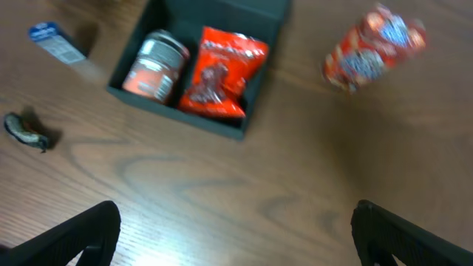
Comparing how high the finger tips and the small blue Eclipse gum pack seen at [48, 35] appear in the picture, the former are lower.
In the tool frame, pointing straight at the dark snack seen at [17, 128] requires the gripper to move down.
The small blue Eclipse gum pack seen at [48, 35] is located 0.388m from the end effector's fingertips.
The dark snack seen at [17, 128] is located 0.413m from the end effector's fingertips.
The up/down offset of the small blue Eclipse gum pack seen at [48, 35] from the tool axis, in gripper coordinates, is 0.056m up.
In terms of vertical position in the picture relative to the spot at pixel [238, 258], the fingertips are further up.
